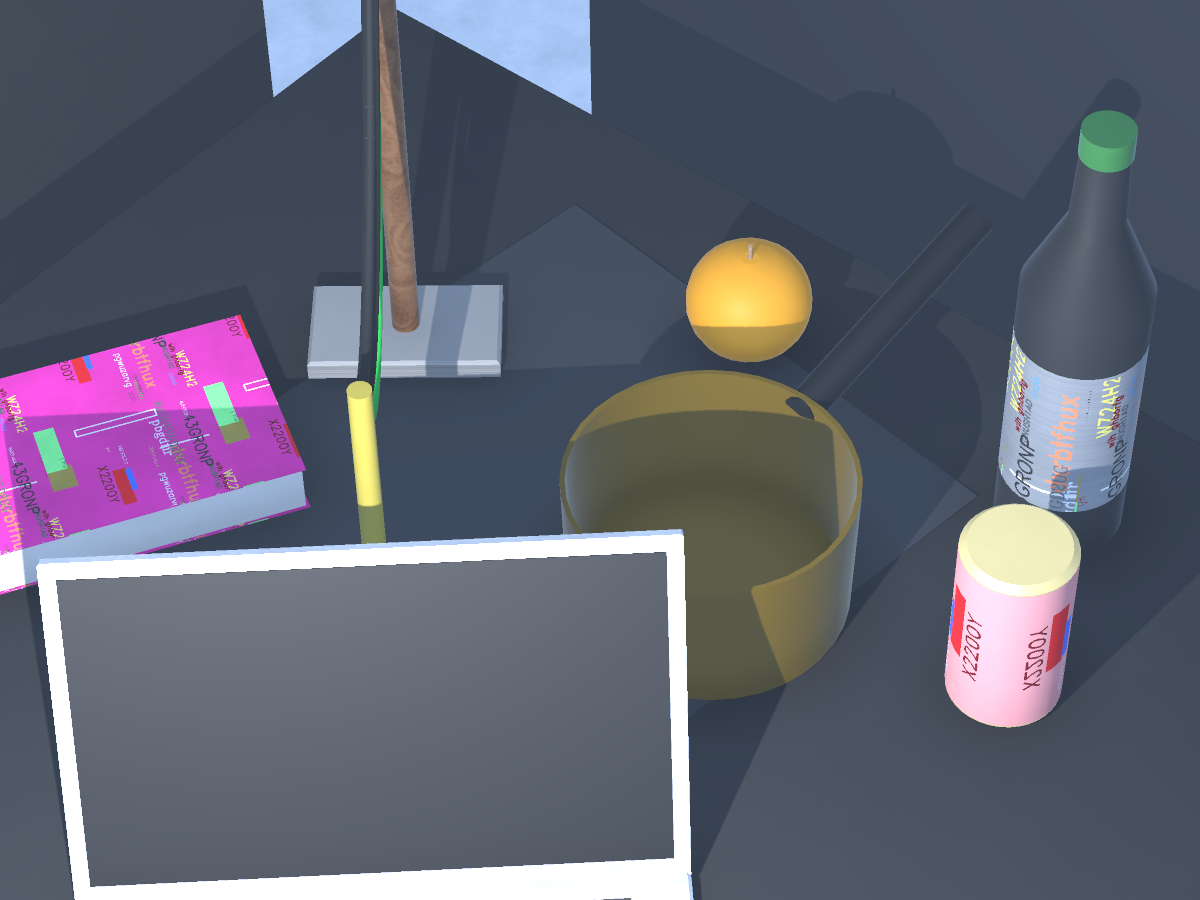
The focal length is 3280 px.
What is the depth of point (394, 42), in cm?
186.1
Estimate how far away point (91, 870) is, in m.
1.740
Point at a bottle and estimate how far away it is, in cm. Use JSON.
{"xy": [1080, 348], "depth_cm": 179.3}
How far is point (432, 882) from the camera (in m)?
1.753
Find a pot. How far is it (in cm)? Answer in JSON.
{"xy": [750, 489], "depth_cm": 195.2}
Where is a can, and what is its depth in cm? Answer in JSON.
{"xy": [1011, 614], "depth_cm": 175.9}
